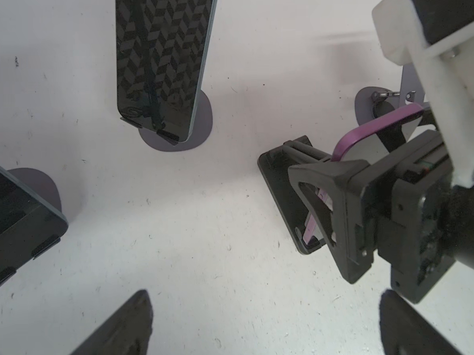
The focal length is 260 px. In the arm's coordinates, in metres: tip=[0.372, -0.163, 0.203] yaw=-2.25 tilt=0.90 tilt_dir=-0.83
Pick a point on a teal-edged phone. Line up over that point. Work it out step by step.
Teal-edged phone: at (164, 35)
Going straight down, the gripper lands at: (224, 289)
Gap right in the picture ≈ -0.061 m
Gap up in the picture ≈ 0.166 m
Picture right, in the arm's axes = (cos(yaw), sin(yaw)) = (cos(-2.25), sin(-2.25)) = (-0.628, -0.778)
Picture up, in the arm's axes = (-sin(yaw), cos(yaw)) = (0.778, -0.628)
Move = gap right * picture right + gap up * picture up = -0.061 * (-0.628, -0.778) + 0.166 * (0.778, -0.628) = (0.167, -0.057) m
New position = tip + move = (0.372, -0.163) + (0.167, -0.057) = (0.539, -0.220) m
Distance to move = sqrt(0.167^2 + (-0.057)^2) = 0.176 m
Lined up before moving (within 0.02 m)? 0.176 >= 0.02, so no
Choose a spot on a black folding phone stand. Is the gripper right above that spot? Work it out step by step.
Black folding phone stand: at (280, 180)
Going straight down, the gripper lands at: (224, 289)
Gap right in the picture ≈ 0.058 m
Gap up in the picture ≈ 0.105 m
Picture right, in the arm's axes = (cos(yaw), sin(yaw)) = (cos(-2.25), sin(-2.25)) = (-0.628, -0.778)
Picture up, in the arm's axes = (-sin(yaw), cos(yaw)) = (0.778, -0.628)
Move = gap right * picture right + gap up * picture up = 0.058 * (-0.628, -0.778) + 0.105 * (0.778, -0.628) = (0.045, -0.111) m
New position = tip + move = (0.372, -0.163) + (0.045, -0.111) = (0.417, -0.274) m
Distance to move = sqrt(0.045^2 + (-0.111)^2) = 0.120 m
Lined up (within 0.02 m)? 0.120 >= 0.02, so no
